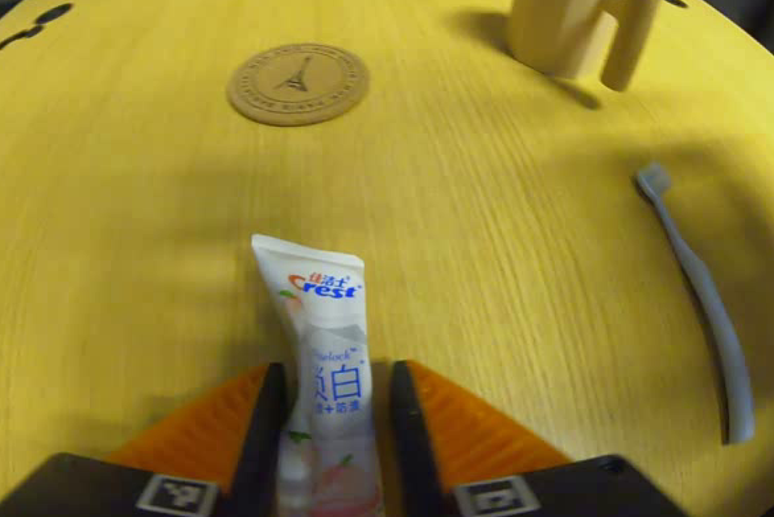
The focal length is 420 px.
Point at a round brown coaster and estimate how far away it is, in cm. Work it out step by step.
Location: (297, 85)
Endpoints: (227, 90), (369, 79)
Size in pixels = sqrt((369 - 227)^2 + (90 - 79)^2) = 142 px
True size: about 8.9 cm
Depth = focal length * true size / size in pixels = 420 * 8.9 / 142 = 26.3 cm
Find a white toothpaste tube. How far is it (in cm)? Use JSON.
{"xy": [324, 332], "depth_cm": 13.3}
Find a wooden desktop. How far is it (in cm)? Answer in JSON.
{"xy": [25, 241], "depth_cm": 17.8}
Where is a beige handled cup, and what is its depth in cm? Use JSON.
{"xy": [562, 8], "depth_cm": 21.7}
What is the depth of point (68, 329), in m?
0.15
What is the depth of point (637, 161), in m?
0.21
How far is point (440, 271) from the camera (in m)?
0.17
